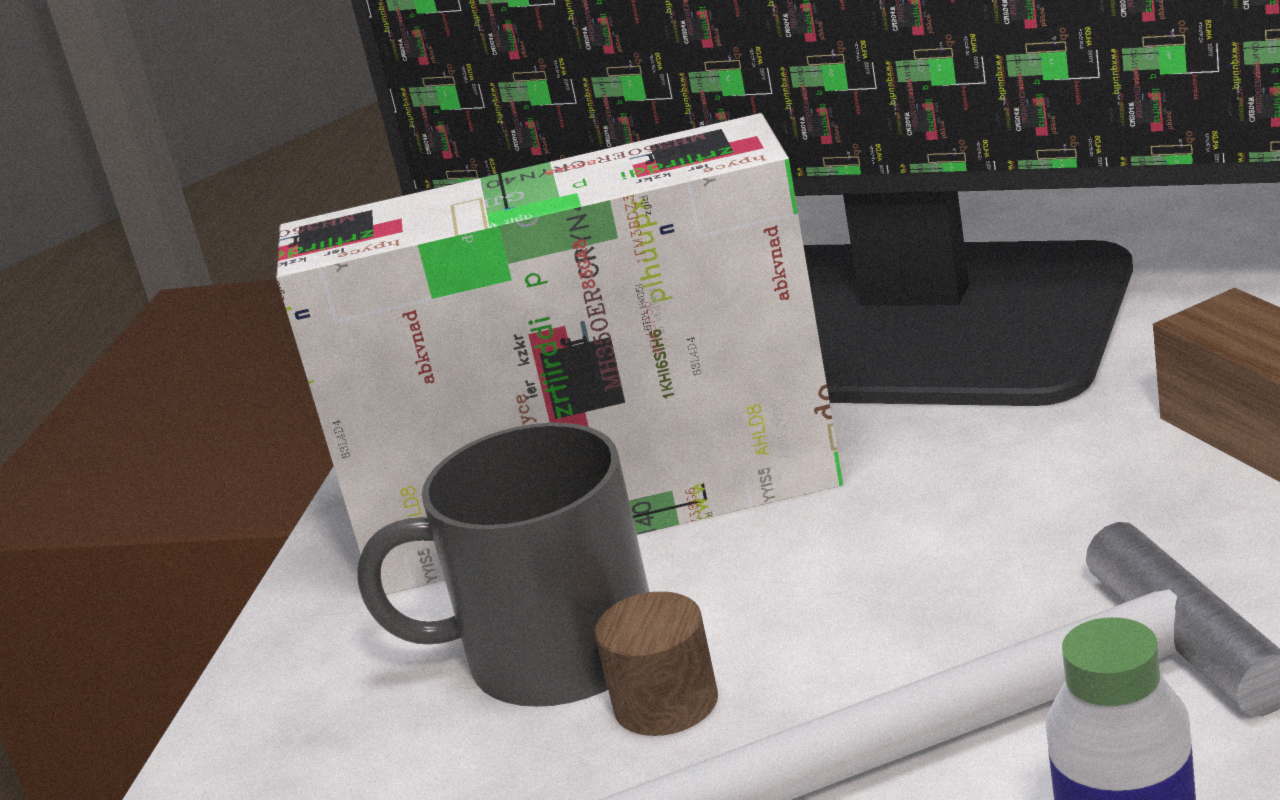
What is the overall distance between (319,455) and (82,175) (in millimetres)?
2213

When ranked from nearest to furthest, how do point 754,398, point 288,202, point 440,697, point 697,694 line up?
point 697,694 → point 440,697 → point 754,398 → point 288,202

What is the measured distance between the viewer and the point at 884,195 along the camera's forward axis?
1057 millimetres

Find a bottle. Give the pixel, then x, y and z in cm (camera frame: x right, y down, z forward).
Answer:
(1117, 719), at (15.2, 10.2, 63.9)

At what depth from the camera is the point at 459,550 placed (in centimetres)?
81.9

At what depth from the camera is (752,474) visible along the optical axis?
944 millimetres

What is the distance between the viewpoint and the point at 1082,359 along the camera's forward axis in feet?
3.269

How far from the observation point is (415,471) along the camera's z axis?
3.015 feet

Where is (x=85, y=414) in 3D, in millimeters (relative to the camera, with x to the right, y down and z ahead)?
(-602, 16, 2183)

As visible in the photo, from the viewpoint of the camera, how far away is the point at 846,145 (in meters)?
1.039

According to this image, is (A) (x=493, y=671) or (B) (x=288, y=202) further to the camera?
(B) (x=288, y=202)

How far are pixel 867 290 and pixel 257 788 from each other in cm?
44.0

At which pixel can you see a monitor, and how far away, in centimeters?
(872, 141), 103.2 centimeters

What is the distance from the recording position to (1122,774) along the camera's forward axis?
2.103 feet

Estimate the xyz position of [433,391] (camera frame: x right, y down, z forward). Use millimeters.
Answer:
(-93, -4, 902)

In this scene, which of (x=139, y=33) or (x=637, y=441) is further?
(x=139, y=33)

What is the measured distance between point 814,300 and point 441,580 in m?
0.288

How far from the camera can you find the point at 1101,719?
25.22 inches

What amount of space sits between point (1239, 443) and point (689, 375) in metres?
0.249
